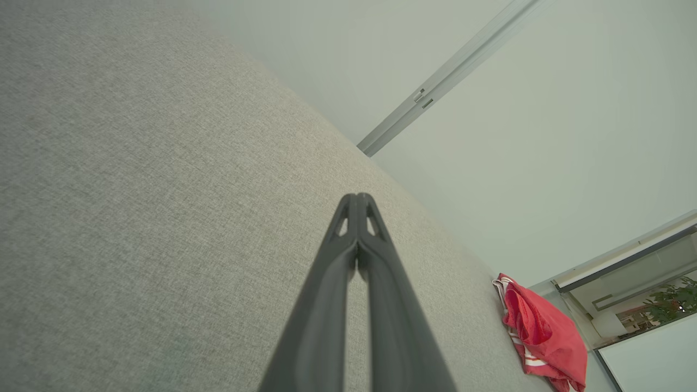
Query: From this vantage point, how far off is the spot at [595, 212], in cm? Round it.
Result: Roughly 92cm from the viewpoint.
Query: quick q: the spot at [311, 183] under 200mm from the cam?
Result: No
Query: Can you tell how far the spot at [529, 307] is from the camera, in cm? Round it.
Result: Close to 49cm.
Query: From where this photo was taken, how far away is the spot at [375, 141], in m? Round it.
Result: I'd estimate 0.83m.
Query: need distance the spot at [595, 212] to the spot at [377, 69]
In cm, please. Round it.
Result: I'd say 93cm.
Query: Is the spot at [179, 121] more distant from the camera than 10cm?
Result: Yes
